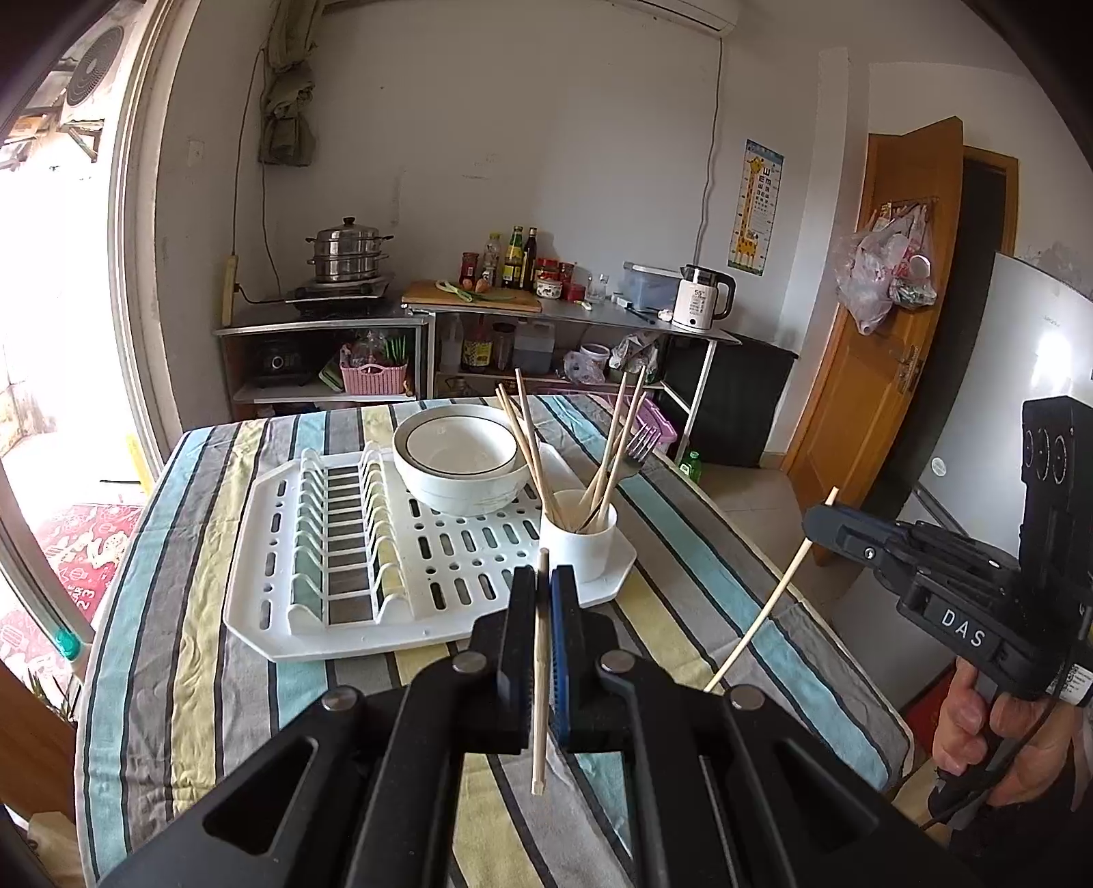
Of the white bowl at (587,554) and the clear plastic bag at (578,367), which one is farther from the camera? the clear plastic bag
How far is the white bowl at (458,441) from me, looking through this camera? 468mm
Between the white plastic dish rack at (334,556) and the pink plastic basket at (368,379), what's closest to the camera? the white plastic dish rack
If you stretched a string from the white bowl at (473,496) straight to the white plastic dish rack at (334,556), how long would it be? 150mm
